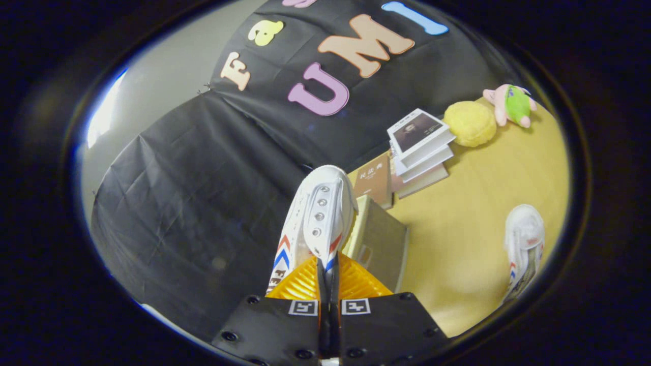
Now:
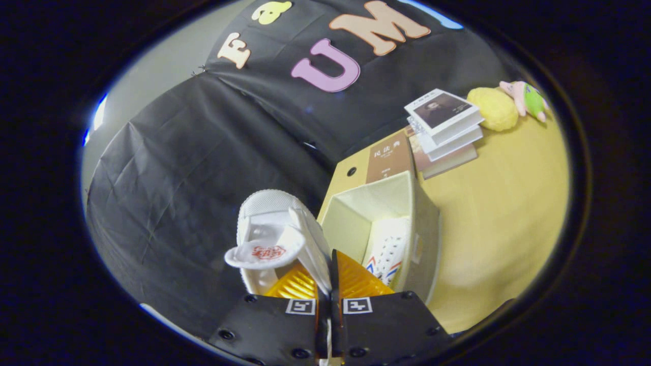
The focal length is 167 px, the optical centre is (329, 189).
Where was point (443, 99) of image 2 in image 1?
[419, 120]
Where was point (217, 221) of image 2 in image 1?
[221, 233]
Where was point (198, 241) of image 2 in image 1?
[203, 250]
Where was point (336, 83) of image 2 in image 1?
[329, 107]
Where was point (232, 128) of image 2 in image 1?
[236, 150]
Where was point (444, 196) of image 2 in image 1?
[413, 215]
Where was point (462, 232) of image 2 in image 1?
[424, 248]
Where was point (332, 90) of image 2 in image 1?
[325, 114]
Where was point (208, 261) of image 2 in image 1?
[211, 266]
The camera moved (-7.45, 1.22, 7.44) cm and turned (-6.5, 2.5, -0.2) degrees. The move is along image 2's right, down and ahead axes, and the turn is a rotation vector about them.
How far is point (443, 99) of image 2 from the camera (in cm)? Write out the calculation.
In image 1: (419, 120)
Lens distortion: too large to triangulate
Depth by eye ~ 35.6 cm
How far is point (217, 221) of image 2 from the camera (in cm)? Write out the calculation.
In image 1: (221, 233)
Lens distortion: too large to triangulate
Depth by eye ~ 63.9 cm
